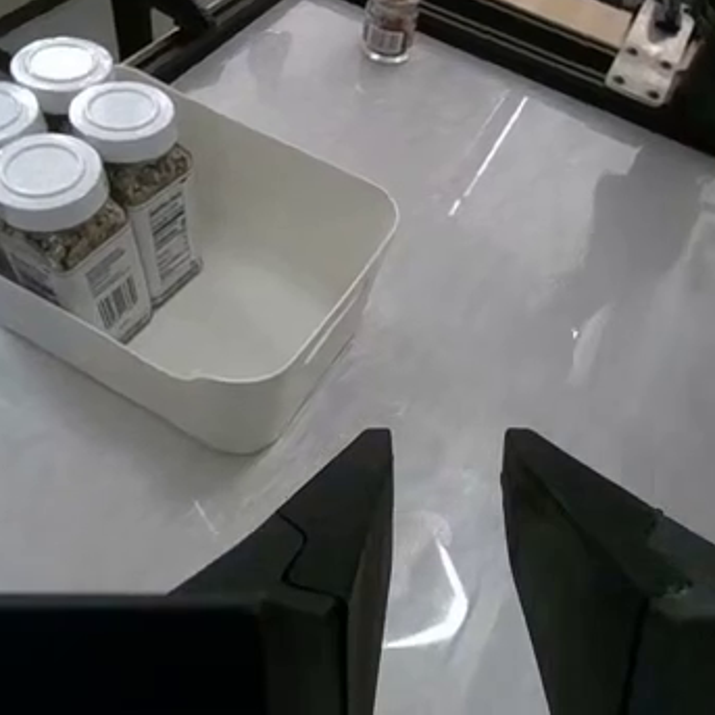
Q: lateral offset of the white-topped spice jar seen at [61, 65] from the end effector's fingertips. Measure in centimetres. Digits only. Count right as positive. -15.9
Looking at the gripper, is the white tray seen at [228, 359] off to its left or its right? left
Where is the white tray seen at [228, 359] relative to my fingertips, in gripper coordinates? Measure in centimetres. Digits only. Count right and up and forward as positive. (-9.7, -7.2, 23.3)
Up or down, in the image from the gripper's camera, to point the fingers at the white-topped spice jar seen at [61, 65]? up
